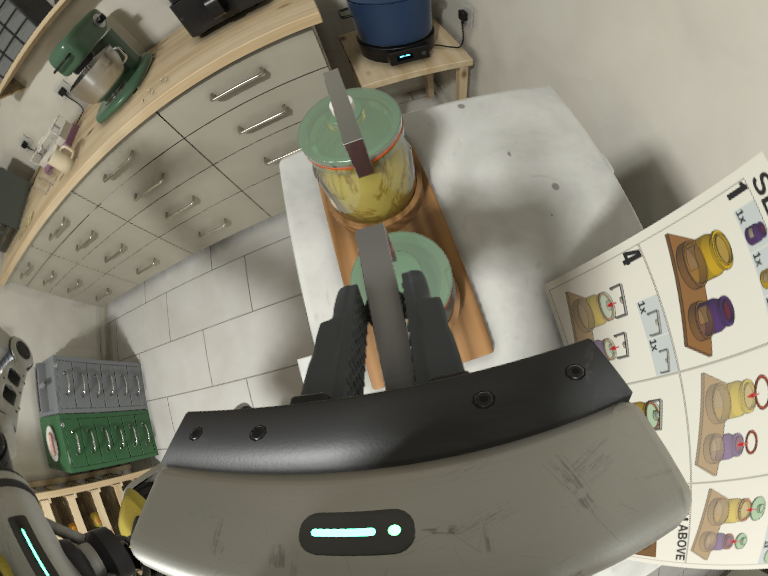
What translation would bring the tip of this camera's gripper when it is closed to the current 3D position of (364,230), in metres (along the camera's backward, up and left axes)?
(-0.005, 0.034, 0.010)

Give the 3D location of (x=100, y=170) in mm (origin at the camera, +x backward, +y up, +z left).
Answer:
(-664, 397, 957)

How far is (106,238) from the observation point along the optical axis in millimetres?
971

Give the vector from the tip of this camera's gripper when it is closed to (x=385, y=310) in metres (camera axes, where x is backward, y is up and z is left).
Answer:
(0.007, -0.007, -0.001)

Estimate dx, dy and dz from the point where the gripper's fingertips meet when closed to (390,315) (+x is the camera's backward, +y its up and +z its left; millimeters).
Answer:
(8, -9, -3)

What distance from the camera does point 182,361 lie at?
1.357 m

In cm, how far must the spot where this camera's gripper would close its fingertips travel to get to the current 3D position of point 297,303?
122.6

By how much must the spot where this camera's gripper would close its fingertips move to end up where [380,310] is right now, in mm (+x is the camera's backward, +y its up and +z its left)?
(6, -7, 2)

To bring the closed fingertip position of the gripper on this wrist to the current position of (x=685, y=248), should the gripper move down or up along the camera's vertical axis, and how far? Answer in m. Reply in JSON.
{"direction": "up", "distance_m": 0.039}

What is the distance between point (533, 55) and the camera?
567 mm

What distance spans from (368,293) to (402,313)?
0.019 m

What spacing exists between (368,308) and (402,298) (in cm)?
1.7

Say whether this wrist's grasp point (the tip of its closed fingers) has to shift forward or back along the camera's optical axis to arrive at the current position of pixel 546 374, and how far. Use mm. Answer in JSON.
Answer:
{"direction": "back", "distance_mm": 97}

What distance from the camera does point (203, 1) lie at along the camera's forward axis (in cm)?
44.6

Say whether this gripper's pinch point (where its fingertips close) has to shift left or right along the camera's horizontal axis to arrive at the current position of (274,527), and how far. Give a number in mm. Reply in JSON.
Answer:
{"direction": "left", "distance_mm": 19}

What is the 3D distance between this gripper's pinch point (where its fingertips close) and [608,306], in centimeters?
26.4

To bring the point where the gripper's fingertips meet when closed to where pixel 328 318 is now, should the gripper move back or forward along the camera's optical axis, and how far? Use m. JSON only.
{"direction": "forward", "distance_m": 0.235}

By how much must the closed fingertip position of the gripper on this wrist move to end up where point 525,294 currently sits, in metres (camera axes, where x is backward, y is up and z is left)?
(-0.201, -0.004, -0.176)

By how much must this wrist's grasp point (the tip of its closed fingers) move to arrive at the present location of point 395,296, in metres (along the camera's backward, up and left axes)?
(0.006, 0.000, -0.005)

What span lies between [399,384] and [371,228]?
7.9 centimetres
